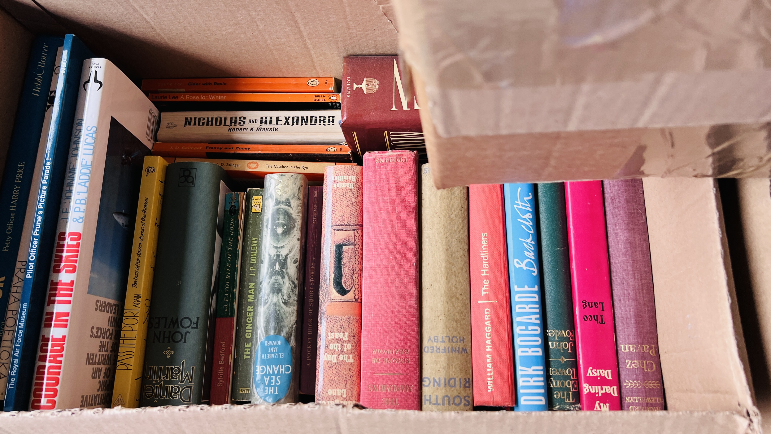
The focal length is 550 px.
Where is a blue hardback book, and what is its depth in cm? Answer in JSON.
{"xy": [525, 296], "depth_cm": 43.3}
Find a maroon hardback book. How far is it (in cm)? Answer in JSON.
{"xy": [390, 283], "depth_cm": 44.3}
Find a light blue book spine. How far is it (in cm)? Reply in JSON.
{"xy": [44, 225], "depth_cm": 42.5}
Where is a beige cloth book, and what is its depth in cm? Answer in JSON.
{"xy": [446, 298], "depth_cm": 44.1}
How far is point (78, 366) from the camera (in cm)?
42.2
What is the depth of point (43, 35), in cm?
50.1
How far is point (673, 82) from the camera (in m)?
0.235
